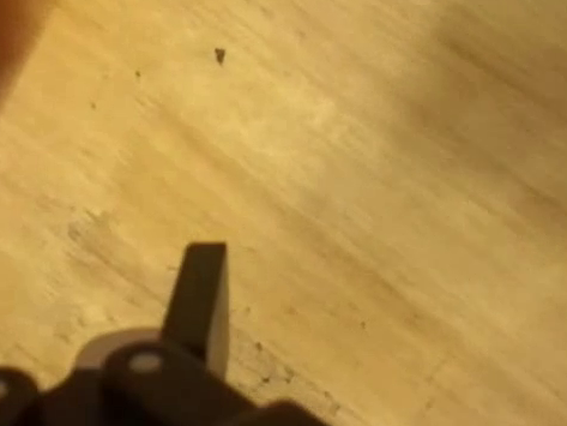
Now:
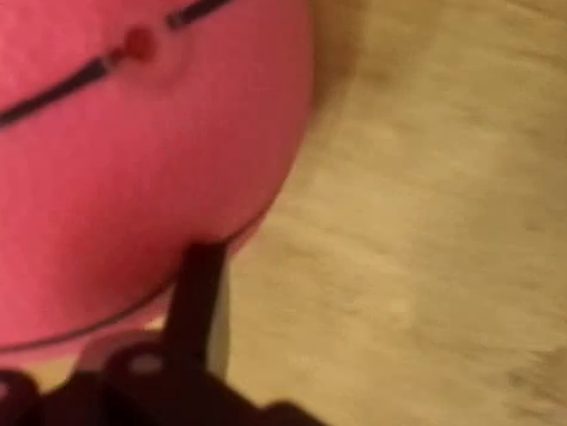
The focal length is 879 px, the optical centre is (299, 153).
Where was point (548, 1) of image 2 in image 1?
out of view
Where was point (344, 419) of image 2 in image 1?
out of view
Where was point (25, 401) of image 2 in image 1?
on the gripper
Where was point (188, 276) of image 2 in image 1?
on the gripper
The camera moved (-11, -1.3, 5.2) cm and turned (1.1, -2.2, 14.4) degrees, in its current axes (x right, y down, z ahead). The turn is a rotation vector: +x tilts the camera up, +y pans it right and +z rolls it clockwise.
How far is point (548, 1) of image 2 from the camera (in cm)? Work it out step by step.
Match in image 1: out of view, so can't triangulate
Depth ≈ 19.3 cm
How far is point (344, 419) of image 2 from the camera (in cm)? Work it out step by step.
Match in image 1: out of view, so can't triangulate
Depth ≈ 25.9 cm
